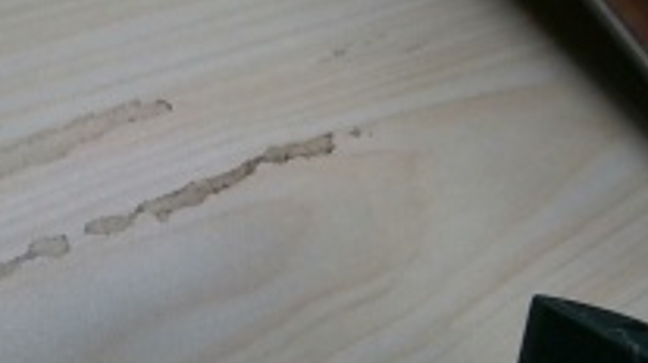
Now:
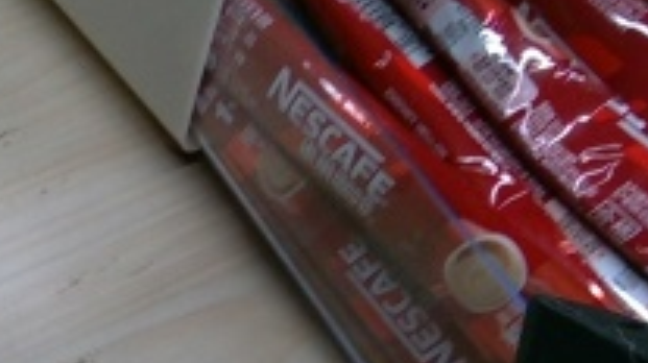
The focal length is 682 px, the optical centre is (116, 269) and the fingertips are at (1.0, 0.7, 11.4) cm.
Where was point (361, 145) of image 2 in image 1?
out of view
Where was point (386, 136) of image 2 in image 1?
out of view
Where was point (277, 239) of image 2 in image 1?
[607, 5]
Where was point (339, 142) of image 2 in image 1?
out of view
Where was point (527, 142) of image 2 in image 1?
out of view
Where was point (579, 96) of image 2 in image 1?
out of view
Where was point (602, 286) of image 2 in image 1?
out of view
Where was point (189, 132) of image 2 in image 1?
out of view
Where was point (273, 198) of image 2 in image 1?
out of view
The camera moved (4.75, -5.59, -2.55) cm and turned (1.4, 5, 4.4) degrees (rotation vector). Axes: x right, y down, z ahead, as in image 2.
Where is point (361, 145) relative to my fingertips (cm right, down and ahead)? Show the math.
Match in image 1: out of view, so can't triangulate
Depth ≈ 14.7 cm
Right of the camera = (x - centre x) * depth / focal length = (361 - 116) * 14.7 / 682 = 5.3 cm
Down from the camera = (y - centre y) * depth / focal length = (145 - 269) * 14.7 / 682 = -2.7 cm
Offset = (right, down, depth) - fingertips = (5.3, -2.7, 14.7) - (1.0, 0.7, 11.4) = (4.3, -3.4, 3.3) cm
If I closed now, would that point be between the fingertips? no
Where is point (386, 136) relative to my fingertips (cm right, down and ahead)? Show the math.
Match in image 1: out of view, so can't triangulate
Depth ≈ 14.6 cm
Right of the camera = (x - centre x) * depth / focal length = (386 - 116) * 14.6 / 682 = 5.8 cm
Down from the camera = (y - centre y) * depth / focal length = (136 - 269) * 14.6 / 682 = -2.8 cm
Offset = (right, down, depth) - fingertips = (5.8, -2.8, 14.6) - (1.0, 0.7, 11.4) = (4.8, -3.5, 3.2) cm
If I closed now, would that point be between the fingertips? no
